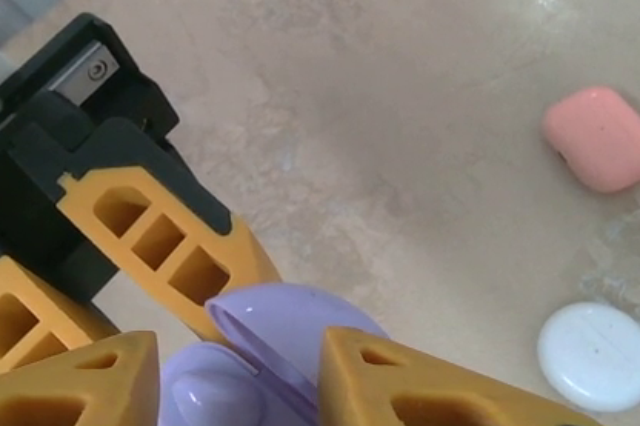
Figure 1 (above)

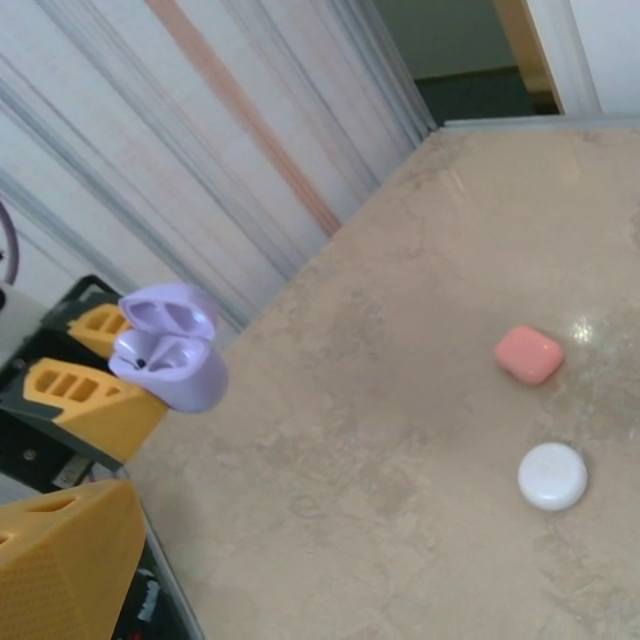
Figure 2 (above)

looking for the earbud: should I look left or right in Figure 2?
left
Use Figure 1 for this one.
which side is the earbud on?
left
